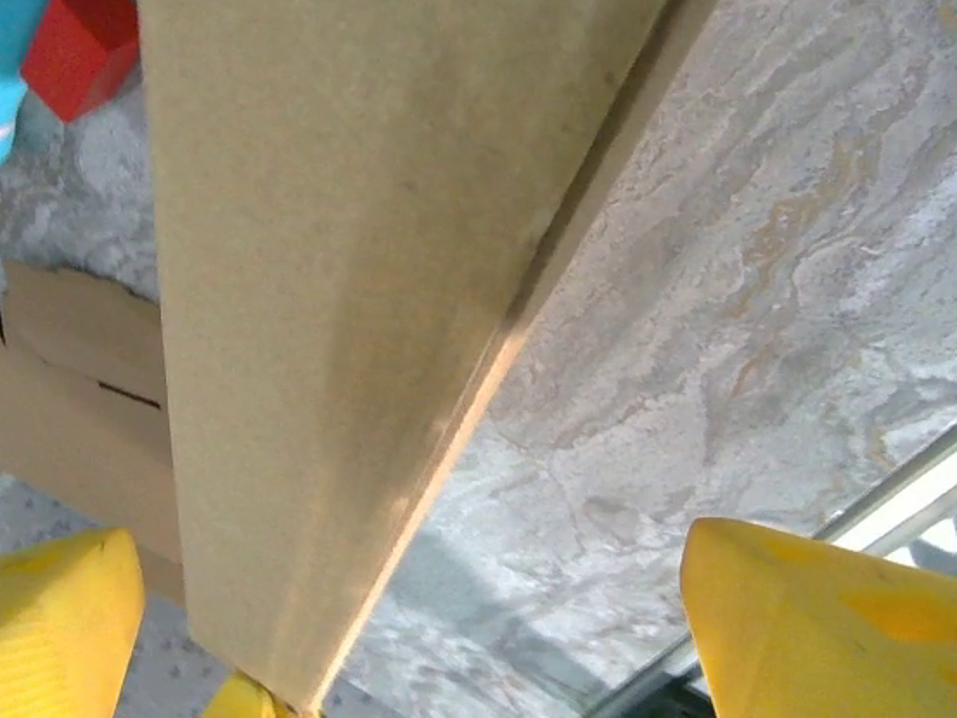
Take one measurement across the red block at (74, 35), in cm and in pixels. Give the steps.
Physical size ≈ 4.2 cm
Opposite edges: (47, 8), (120, 81)
Apparent size = √((120 − 47)² + (81 − 8)²) = 103 px
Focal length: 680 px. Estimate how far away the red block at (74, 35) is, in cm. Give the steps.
Distance from the camera = focal length × physical size / apparent size = 680 × 4.2 / 103 = 27.7 cm
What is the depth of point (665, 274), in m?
0.249
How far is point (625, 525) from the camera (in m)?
0.349
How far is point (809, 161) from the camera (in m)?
0.202
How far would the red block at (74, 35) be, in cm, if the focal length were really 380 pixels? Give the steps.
Distance from the camera = focal length × physical size / apparent size = 380 × 4.2 / 103 = 15.5 cm
